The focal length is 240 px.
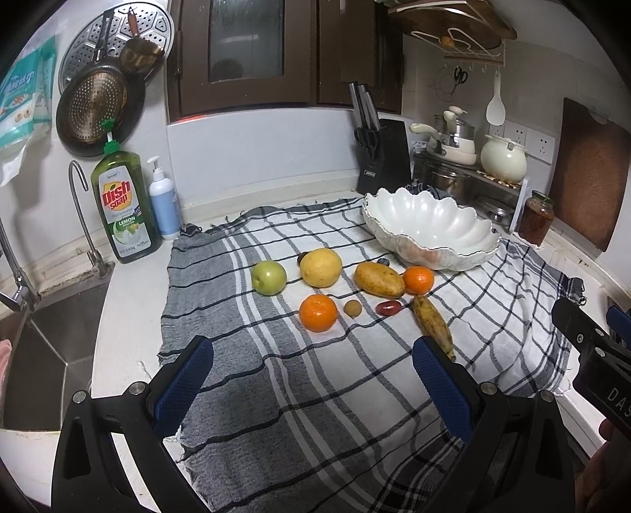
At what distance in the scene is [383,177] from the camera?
0.62 m

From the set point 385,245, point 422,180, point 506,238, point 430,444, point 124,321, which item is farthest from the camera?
point 422,180

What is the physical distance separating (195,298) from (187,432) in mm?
200

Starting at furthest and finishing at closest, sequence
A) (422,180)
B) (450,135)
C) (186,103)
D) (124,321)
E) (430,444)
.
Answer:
(422,180) > (450,135) > (186,103) > (124,321) > (430,444)

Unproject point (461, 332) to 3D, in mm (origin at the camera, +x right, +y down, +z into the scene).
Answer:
(196, 85, 270)

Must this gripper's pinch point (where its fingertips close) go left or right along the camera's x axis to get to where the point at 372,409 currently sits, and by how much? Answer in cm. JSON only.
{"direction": "right", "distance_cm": 5.9}

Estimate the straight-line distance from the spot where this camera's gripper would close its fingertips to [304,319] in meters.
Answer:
0.15

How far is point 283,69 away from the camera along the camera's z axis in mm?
461

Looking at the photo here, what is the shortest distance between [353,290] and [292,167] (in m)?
0.41

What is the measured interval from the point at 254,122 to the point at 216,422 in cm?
58.6

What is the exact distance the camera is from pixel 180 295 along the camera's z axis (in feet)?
1.07

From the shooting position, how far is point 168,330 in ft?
0.89

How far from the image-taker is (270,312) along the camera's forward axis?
31.2cm

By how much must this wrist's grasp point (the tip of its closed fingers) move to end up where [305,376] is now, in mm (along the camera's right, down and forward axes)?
(-8, 78, 107)

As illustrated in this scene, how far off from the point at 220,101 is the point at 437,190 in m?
0.66

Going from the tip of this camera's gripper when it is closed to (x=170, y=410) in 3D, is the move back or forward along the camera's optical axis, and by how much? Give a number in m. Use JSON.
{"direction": "back", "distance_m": 0.069}

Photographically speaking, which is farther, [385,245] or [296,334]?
[385,245]

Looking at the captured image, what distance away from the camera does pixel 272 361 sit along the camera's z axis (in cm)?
24.9

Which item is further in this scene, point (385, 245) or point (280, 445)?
point (385, 245)

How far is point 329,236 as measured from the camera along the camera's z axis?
18.82 inches

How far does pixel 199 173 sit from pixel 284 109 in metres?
0.26

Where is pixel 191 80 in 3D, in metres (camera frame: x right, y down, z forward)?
(-0.294, -0.454, 0.399)

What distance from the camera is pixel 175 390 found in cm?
6.7

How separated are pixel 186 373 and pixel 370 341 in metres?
0.23

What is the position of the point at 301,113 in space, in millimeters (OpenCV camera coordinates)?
(-28, -396, 533)

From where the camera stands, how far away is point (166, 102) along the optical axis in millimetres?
379

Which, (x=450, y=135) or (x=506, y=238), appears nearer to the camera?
(x=506, y=238)
